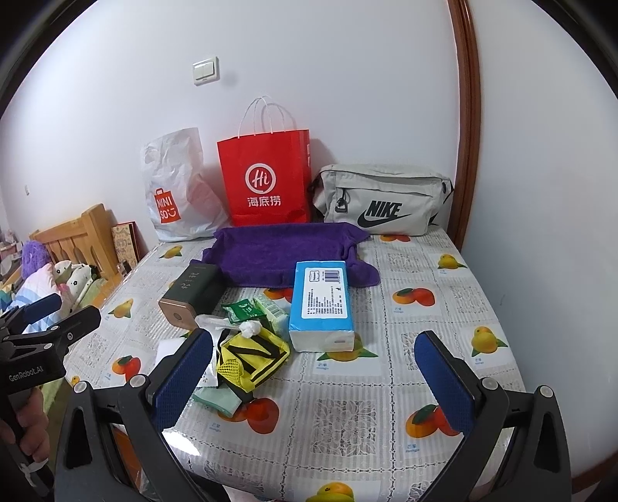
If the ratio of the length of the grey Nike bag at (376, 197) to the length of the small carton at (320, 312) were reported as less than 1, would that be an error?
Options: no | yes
yes
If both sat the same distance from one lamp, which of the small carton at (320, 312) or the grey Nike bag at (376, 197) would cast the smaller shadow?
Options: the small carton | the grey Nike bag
the small carton
